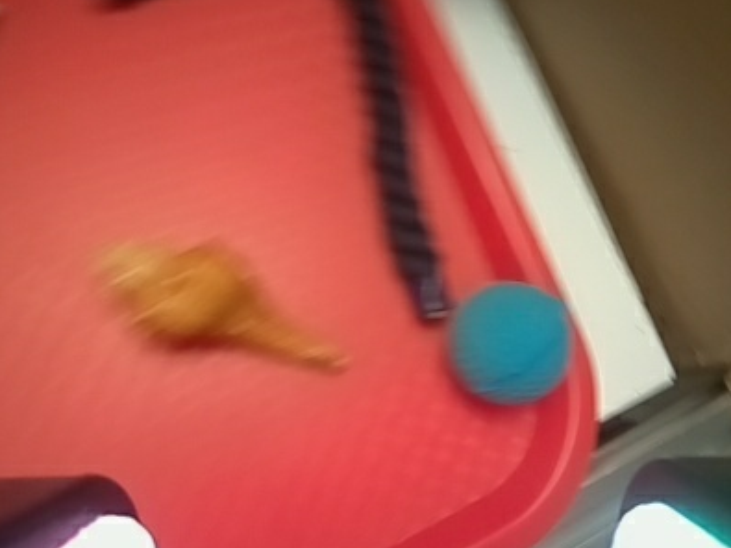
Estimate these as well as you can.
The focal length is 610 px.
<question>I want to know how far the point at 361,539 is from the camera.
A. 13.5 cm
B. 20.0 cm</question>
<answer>B.</answer>
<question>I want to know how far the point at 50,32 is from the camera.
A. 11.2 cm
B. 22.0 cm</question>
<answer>B.</answer>
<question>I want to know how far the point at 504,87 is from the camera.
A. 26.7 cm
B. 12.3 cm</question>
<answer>A.</answer>
